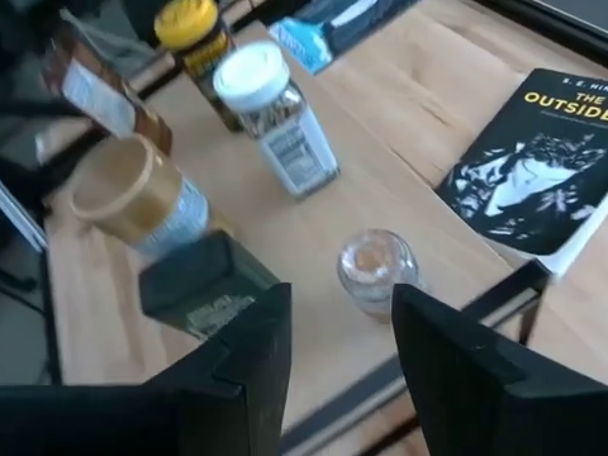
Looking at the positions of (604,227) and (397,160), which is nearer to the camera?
(397,160)

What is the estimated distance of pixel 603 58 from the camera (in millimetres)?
436

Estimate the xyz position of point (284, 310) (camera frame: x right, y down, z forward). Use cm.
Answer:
(-0.4, 1.8, 8.7)

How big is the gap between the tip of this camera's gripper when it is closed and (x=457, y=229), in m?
0.18

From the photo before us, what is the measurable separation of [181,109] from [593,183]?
404 millimetres

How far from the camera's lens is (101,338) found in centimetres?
51.5

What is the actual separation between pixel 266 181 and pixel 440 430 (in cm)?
28.2

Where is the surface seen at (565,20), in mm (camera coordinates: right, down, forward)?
(304, -241, 473)

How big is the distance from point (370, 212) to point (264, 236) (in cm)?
8.3

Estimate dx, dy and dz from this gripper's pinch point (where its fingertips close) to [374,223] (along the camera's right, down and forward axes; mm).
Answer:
(38, -22, 176)

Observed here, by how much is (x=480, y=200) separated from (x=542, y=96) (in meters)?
0.14

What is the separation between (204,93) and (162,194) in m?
0.15

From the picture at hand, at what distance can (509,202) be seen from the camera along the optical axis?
387mm

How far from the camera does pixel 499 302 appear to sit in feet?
0.77

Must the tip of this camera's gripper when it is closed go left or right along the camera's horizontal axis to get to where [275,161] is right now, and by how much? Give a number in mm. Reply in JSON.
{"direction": "left", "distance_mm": 31}

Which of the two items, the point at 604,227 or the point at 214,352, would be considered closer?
the point at 214,352

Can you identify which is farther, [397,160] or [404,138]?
[404,138]

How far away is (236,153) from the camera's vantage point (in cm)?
37.3

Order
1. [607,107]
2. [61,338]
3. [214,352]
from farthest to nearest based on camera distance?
1. [61,338]
2. [607,107]
3. [214,352]

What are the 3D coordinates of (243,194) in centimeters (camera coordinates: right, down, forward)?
(-5.0, -2.8, 34.4)

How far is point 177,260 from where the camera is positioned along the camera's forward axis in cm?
24.3

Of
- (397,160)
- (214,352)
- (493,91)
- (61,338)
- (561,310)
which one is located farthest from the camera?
(61,338)

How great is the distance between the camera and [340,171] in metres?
0.32

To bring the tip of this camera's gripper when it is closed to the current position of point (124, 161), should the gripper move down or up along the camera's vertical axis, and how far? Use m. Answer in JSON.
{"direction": "up", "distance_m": 0.060}

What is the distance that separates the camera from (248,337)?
0.07 m

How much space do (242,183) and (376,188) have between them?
119 millimetres

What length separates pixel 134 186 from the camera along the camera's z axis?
23.0 cm
